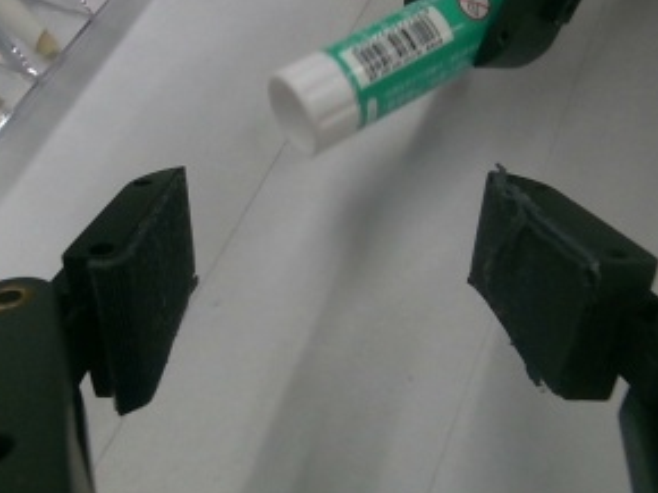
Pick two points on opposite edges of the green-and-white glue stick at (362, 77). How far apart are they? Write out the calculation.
Real size ≈ 7.1 cm
Edges: (278, 121), (498, 9)
Size in pixels = sqrt((498 - 278)^2 + (121 - 9)^2) = 247 px
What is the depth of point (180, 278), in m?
0.100
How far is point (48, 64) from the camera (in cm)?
22.7
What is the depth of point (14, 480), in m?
0.049
